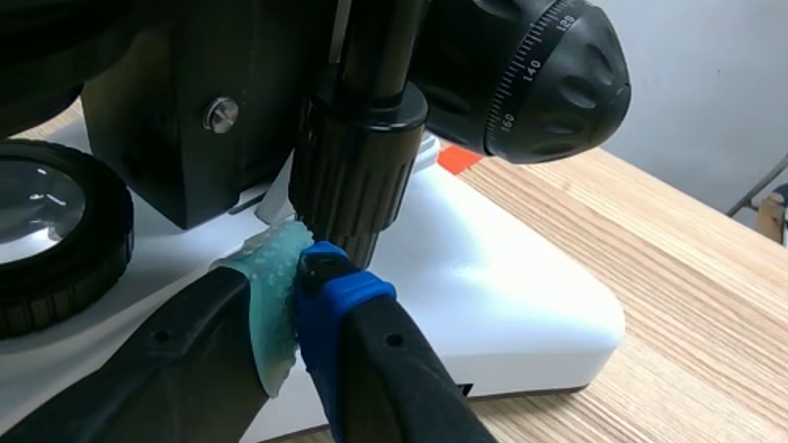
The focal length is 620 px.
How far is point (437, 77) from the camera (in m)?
0.16
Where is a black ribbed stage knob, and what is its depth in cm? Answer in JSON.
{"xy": [359, 182], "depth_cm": 13.5}
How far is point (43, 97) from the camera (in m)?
0.09
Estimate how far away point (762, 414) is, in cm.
26.3
